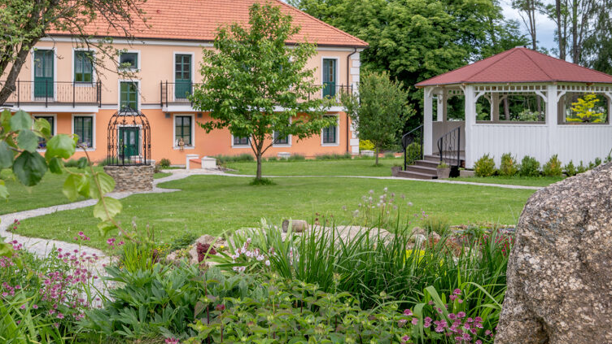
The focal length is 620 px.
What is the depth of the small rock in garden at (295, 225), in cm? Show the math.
Edges: (281, 226), (308, 226)
Physical span ≈ 30.7 cm
Span in the image = 308 − 281 = 27 px
Distance = focal length × physical span ÷ span in the image = 620 × 30.7 ÷ 27 = 705.0 cm
